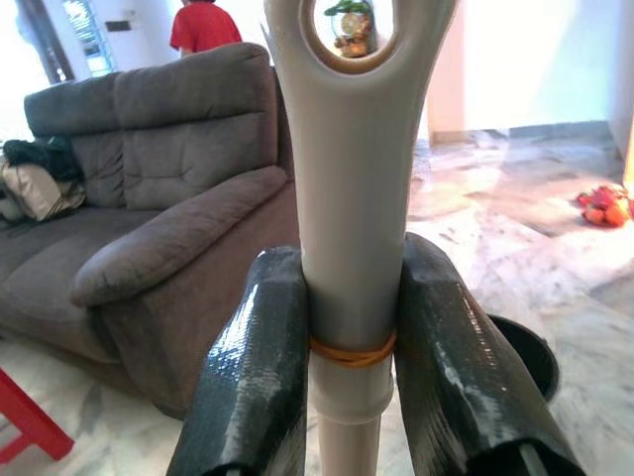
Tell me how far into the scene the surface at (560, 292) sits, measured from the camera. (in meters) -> That's 1.288 m.
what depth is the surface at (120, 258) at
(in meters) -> Depth: 0.866 m.
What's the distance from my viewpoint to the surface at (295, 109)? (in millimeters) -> 66 mm from the camera.
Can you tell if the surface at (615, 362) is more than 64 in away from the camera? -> no
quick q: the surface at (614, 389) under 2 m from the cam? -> yes
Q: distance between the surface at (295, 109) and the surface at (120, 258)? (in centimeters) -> 90.7 cm or so.
